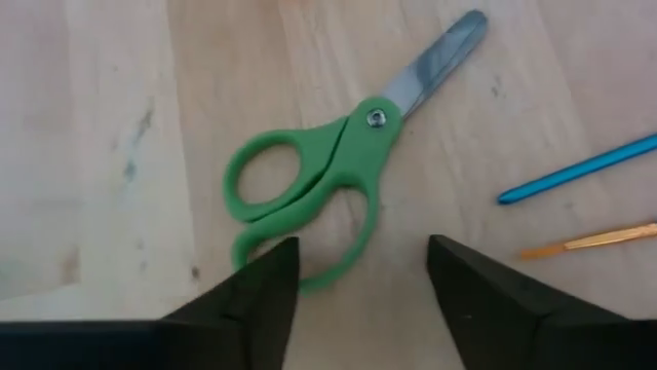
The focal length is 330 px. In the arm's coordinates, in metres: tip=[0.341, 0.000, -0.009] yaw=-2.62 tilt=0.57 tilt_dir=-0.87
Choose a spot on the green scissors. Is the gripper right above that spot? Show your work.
Green scissors: pixel (327, 190)
Going straight down, the gripper lands at: (362, 246)
Gap right in the image: about -0.010 m
Gap up in the image: about 0.019 m
Image right, in the arm's axes = (cos(yaw), sin(yaw)) = (cos(-2.62), sin(-2.62)) = (-0.867, -0.498)
Image up, in the arm's axes = (-sin(yaw), cos(yaw)) = (0.498, -0.867)
Move = gap right * image right + gap up * image up = -0.010 * (-0.867, -0.498) + 0.019 * (0.498, -0.867) = (0.018, -0.011) m
Goal = tip + move = (0.341, 0.000) + (0.018, -0.011) = (0.359, -0.011) m
Distance to move = sqrt(0.018^2 + (-0.011)^2) = 0.021 m
Lined up (within 0.02 m)? 0.021 >= 0.02, so no
